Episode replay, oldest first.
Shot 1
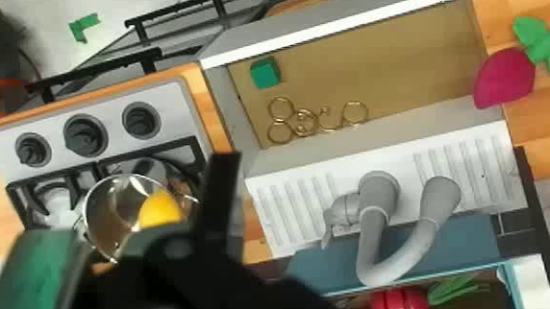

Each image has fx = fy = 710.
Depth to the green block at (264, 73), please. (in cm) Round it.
93 centimetres
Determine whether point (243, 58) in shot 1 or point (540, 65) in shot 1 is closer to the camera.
point (540, 65) in shot 1
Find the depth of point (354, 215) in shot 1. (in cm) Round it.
87 centimetres
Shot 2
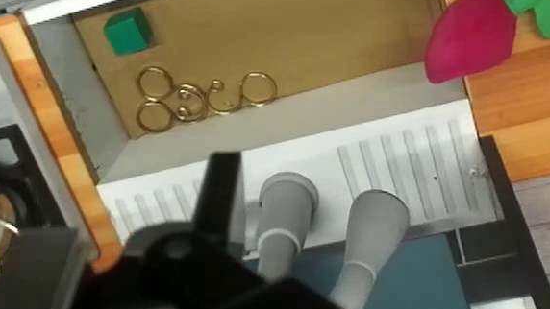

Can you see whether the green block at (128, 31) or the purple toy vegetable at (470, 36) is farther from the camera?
the green block
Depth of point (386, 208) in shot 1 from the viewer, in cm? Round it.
83 centimetres
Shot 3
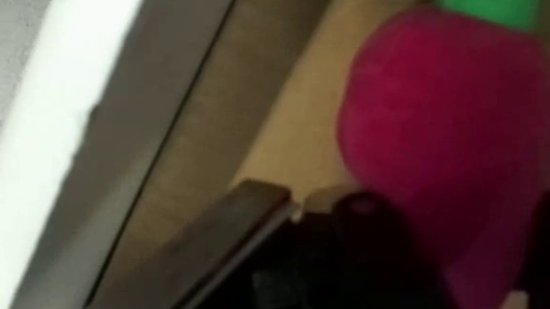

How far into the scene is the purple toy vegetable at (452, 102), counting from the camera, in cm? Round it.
13 centimetres
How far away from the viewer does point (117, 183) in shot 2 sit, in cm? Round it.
64 centimetres
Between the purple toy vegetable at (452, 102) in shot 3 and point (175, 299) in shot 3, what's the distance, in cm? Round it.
6 centimetres
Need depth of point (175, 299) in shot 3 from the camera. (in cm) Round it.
10 centimetres
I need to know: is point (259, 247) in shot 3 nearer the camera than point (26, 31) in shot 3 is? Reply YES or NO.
YES
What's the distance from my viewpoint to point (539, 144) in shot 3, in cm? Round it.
13 centimetres
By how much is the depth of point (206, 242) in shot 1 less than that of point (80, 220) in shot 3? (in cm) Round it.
2 centimetres
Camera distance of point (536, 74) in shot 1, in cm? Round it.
74 centimetres
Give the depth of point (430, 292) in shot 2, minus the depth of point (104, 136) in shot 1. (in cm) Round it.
-43 centimetres
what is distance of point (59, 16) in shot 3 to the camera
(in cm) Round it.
10 centimetres
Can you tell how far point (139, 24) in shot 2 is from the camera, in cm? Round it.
64 centimetres
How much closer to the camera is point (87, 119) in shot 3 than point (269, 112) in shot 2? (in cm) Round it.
55 centimetres
